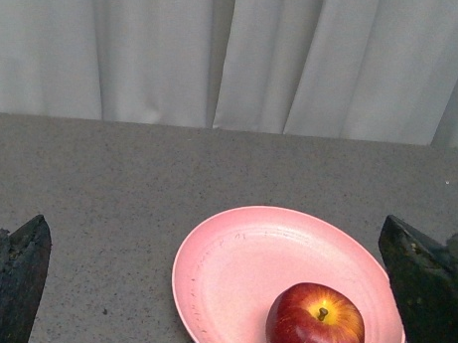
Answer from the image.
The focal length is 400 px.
> How much reach is still needed along the approach axis to get level with the apple at (315,328)?
4.6 in from the fingertips.
> How long is a straight line from the fingertips to the plate at (246,254)?
My estimate: 14.8 in.
> Exercise: find the lateral displacement from the fingertips to the apple at (315,328).
3.9 in to the right or so.
> Where is the apple at (315,328) vertically relative to where my hand is pointing, in the wrist camera image?
That's 7.9 in down, gripper frame.
